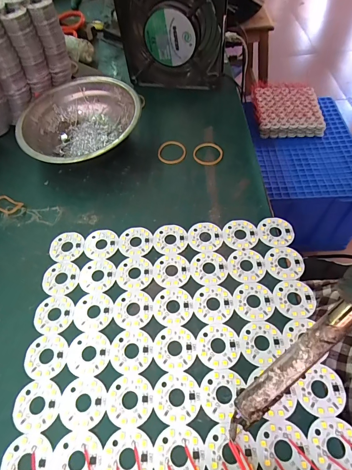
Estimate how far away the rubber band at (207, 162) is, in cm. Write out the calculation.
Endpoints: (192, 154), (223, 154)
Physical size ≈ 3.3 cm
Apparent size = 223 - 192 = 31 px
Focal length ≈ 300 px
Distance = focal length × physical size / apparent size = 300 × 3.3 / 31 = 31.9 cm
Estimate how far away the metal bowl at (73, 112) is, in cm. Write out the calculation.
Endpoints: (19, 146), (139, 96)
Physical size ≈ 14.1 cm
Apparent size = √((139 - 19)² + (146 - 96)²) = 130 px
Distance = focal length × physical size / apparent size = 300 × 14.1 / 130 = 32.5 cm
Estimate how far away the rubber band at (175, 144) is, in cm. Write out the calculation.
Endpoints: (157, 152), (186, 152)
Physical size ≈ 3.2 cm
Apparent size = 186 - 157 = 29 px
Distance = focal length × physical size / apparent size = 300 × 3.2 / 29 = 33.1 cm
